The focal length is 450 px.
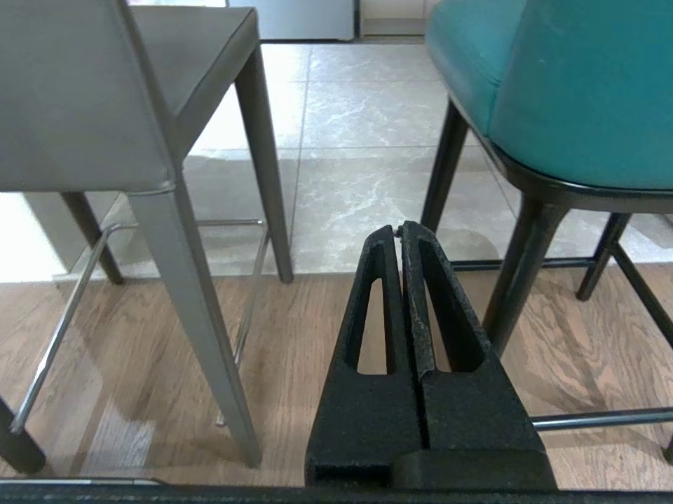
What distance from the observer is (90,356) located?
902 mm

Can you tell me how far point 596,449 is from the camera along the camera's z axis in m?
0.73

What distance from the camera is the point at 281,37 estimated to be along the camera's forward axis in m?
2.30

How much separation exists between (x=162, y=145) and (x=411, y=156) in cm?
116.5

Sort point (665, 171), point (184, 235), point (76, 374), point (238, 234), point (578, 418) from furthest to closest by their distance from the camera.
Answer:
point (238, 234)
point (76, 374)
point (578, 418)
point (184, 235)
point (665, 171)

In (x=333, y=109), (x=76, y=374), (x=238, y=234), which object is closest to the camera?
(x=76, y=374)

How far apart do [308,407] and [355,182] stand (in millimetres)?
724

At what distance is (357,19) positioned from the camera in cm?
228.2

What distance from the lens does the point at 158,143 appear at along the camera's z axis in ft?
1.19

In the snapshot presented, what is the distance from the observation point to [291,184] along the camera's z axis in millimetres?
1341

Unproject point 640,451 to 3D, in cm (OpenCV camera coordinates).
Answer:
(51.4, 33.8, 71.9)

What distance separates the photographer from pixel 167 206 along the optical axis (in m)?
0.40

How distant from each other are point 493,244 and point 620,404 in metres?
0.46

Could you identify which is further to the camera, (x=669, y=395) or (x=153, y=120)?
(x=669, y=395)

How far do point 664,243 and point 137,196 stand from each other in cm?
121.7

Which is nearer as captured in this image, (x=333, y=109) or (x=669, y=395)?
(x=669, y=395)

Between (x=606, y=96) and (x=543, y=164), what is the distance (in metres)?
0.07

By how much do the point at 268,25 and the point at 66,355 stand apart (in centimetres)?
191.8

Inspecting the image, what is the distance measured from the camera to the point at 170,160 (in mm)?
377

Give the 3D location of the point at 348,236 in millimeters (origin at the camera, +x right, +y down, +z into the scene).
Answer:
(32, -40, 1153)

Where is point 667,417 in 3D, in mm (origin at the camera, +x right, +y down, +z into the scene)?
(491, 247, 628)

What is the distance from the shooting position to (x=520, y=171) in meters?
0.38

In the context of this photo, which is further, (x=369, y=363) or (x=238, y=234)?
(x=238, y=234)
